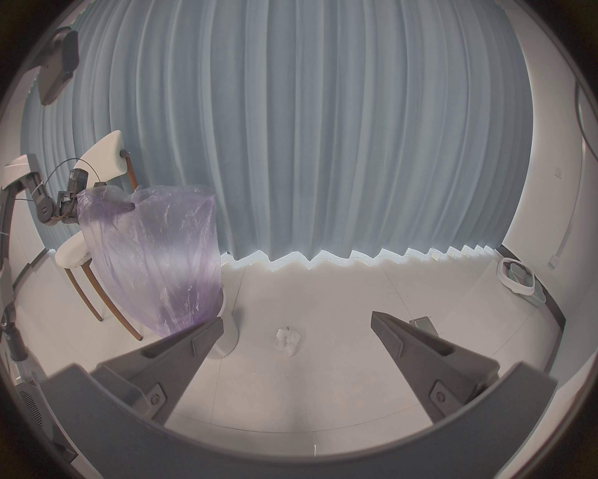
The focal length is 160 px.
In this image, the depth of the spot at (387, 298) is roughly 67.0 cm.
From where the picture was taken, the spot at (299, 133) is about 60.0 cm away.
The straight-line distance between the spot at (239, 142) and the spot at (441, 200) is 107.2 cm.
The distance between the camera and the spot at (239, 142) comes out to 59.6 cm.
